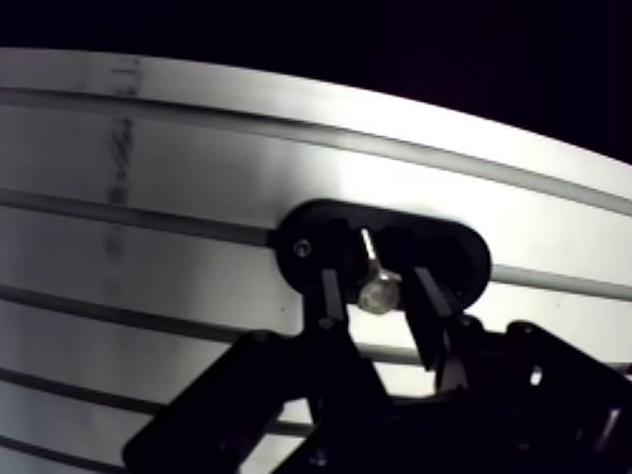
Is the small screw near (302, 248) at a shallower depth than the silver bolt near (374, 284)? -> No
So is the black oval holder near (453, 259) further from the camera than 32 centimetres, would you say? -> No
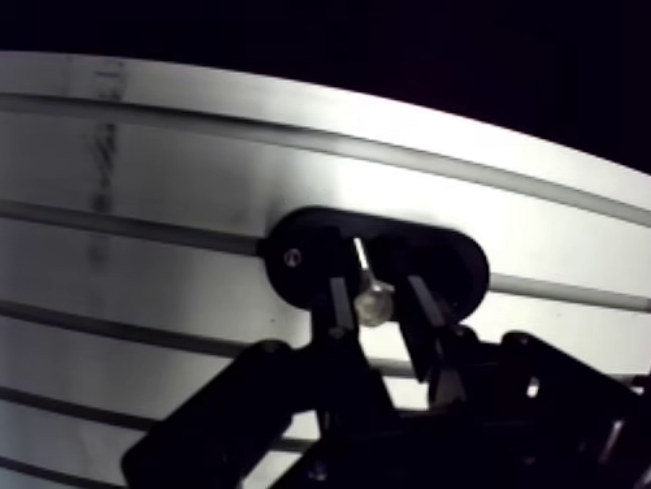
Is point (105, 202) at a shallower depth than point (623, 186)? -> Yes
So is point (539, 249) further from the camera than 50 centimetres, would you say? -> No
